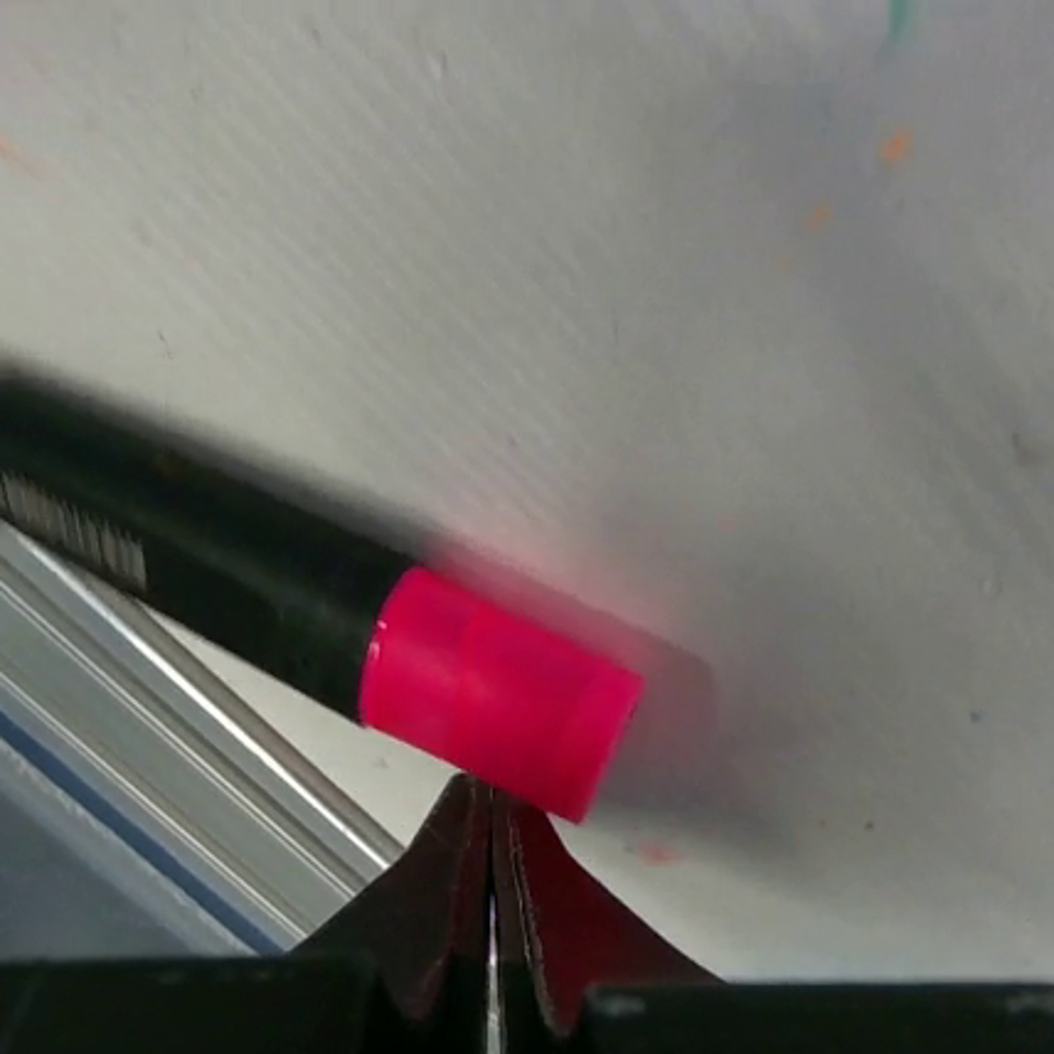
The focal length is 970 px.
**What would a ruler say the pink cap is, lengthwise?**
33 mm

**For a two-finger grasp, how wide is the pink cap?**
20 mm

